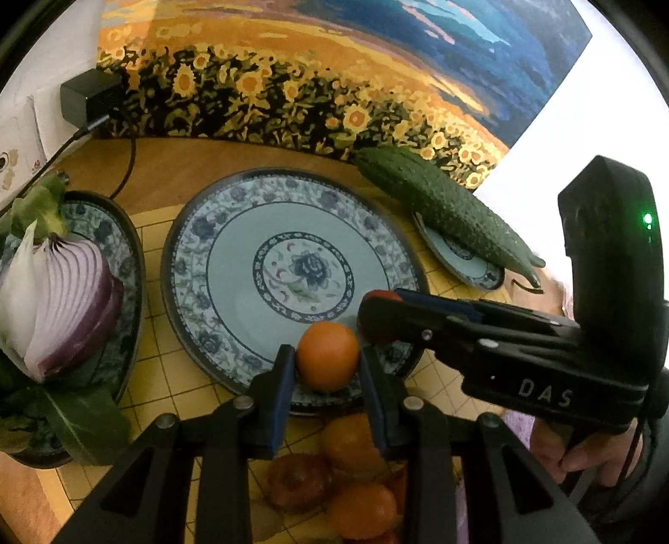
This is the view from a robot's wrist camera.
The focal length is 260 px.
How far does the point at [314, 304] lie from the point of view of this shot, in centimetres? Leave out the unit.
15.9
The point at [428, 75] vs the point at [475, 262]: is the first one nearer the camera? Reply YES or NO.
YES
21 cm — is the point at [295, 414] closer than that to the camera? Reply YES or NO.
YES
